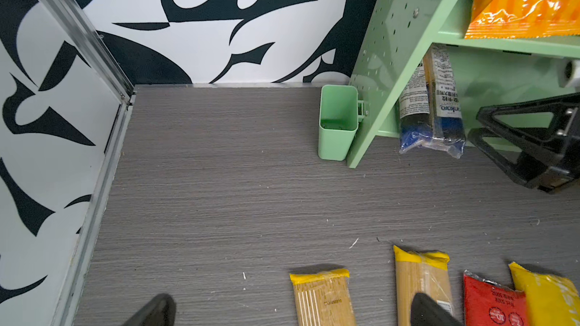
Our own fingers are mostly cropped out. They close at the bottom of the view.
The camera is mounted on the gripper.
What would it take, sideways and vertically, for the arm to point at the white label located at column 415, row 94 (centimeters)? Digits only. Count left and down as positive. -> [-19, -2]
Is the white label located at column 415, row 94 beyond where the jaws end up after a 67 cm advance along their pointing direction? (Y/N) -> N
